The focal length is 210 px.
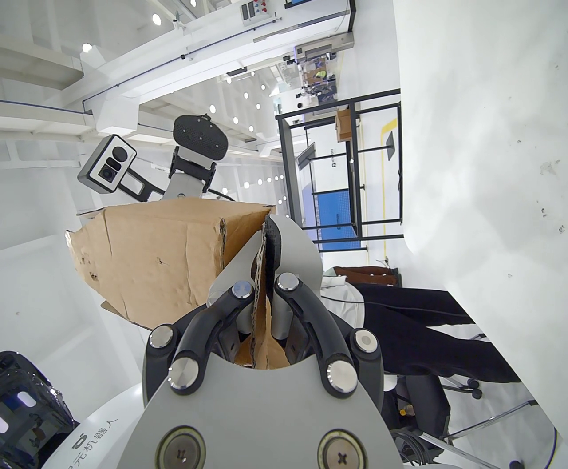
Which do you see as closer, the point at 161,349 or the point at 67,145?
the point at 161,349

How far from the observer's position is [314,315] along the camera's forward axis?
0.249 ft

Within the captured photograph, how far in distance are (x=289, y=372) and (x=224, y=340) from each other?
0.028 meters

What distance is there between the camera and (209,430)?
0.164 ft

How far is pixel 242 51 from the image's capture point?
9.595ft

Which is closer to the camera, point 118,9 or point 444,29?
point 444,29

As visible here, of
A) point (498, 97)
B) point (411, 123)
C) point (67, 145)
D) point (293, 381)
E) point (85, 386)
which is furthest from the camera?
point (67, 145)

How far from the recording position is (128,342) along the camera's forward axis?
284.5cm

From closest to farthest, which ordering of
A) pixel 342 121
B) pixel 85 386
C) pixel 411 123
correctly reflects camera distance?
pixel 411 123 < pixel 342 121 < pixel 85 386

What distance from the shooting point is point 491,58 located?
0.180 metres

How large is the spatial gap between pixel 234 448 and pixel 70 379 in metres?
3.651

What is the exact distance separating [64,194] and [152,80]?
190.0 cm

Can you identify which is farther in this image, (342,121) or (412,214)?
(342,121)

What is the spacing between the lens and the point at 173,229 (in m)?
0.111

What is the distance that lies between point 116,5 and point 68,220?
322.7cm

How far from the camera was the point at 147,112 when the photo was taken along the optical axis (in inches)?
137.30

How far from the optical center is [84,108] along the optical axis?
2687mm

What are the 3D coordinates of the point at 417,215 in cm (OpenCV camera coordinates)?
(27.1, -2.4, 40.5)

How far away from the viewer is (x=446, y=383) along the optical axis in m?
1.205

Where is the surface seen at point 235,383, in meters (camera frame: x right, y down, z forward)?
(-0.012, 0.045, 0.060)

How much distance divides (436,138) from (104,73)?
4019 millimetres

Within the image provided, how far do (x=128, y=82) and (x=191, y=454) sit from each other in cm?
393.5

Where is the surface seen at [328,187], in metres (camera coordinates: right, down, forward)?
(0.981, -0.786, 4.173)
